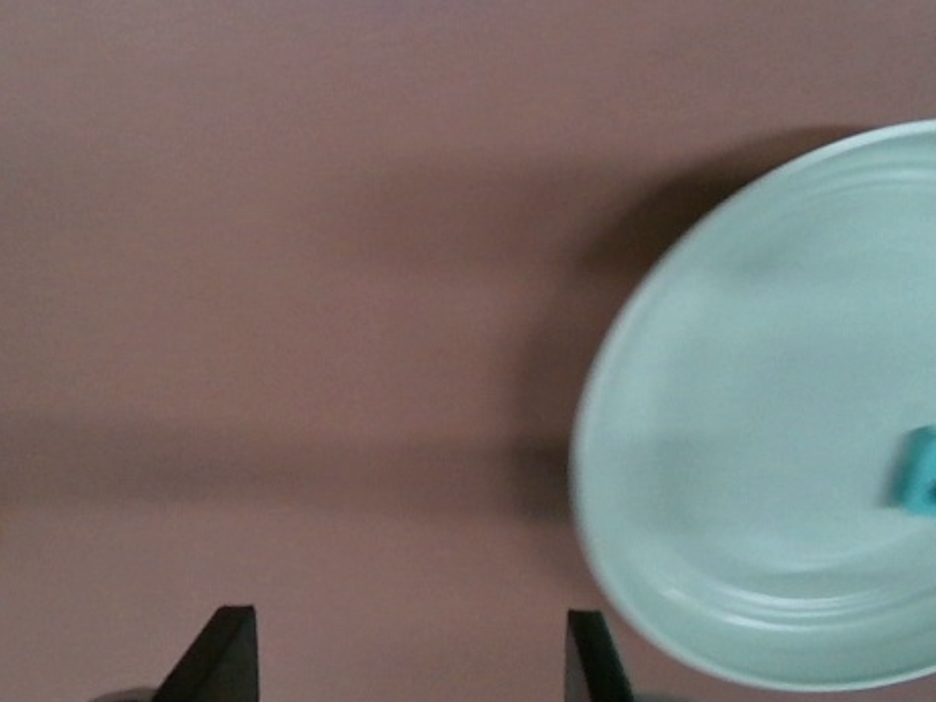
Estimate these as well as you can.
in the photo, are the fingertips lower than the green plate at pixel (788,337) Yes.
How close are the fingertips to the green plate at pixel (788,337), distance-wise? 16.0 centimeters.
